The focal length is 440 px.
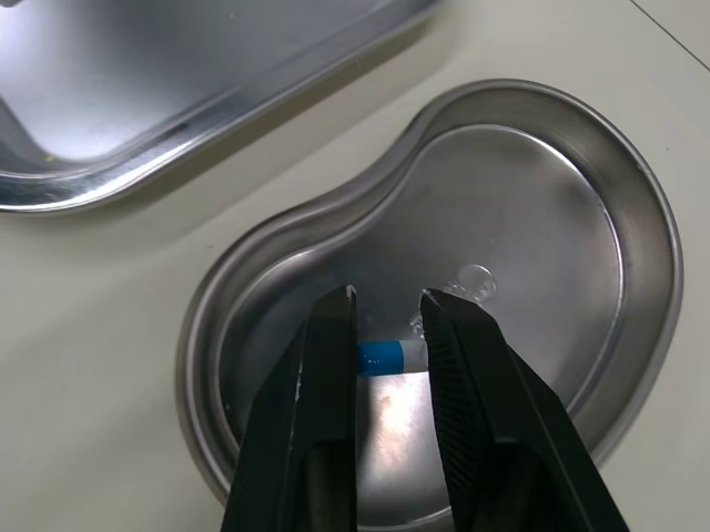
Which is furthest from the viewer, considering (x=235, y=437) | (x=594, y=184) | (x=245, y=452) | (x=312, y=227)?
(x=594, y=184)

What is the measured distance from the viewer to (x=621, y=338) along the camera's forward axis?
14.9 cm

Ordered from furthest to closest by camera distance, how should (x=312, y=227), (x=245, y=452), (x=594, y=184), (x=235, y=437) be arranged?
(x=594, y=184) → (x=312, y=227) → (x=235, y=437) → (x=245, y=452)

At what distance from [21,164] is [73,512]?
0.104 meters

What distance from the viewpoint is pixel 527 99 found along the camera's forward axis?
157 millimetres

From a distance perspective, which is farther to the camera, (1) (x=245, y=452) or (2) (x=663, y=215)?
(2) (x=663, y=215)

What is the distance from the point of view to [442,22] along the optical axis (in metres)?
0.184

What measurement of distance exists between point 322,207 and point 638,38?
0.192 m

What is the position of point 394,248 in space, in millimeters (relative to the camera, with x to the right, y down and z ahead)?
(14, -7, 151)

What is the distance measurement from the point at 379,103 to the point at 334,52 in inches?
0.98

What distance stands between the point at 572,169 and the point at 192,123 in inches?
5.62

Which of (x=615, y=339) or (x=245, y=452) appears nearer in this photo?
(x=245, y=452)

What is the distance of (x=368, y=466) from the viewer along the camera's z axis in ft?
0.417

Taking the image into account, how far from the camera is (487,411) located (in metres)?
0.061

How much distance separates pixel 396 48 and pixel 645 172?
0.348 feet

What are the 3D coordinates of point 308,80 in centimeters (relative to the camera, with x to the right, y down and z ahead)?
(-1.6, -6.6, 15.0)

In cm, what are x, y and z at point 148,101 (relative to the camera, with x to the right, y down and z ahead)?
(-7.2, -5.9, 15.0)

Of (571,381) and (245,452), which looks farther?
(571,381)

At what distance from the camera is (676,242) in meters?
0.155

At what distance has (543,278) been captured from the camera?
0.535 ft

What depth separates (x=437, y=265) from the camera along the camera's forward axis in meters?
0.154

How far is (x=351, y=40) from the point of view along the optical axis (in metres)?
0.161

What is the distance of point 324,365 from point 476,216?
0.113 m
